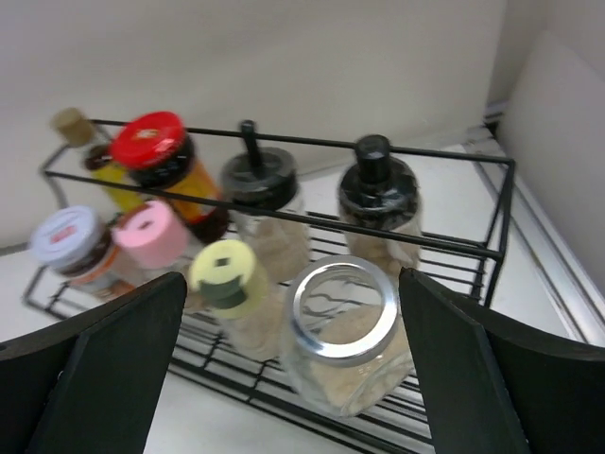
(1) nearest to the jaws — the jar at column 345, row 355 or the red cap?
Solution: jar
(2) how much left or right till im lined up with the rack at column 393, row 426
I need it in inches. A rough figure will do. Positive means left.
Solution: -4
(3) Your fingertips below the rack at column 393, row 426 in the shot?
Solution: no
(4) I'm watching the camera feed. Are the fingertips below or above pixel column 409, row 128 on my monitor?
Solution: below
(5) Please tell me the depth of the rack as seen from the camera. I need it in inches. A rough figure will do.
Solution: 16
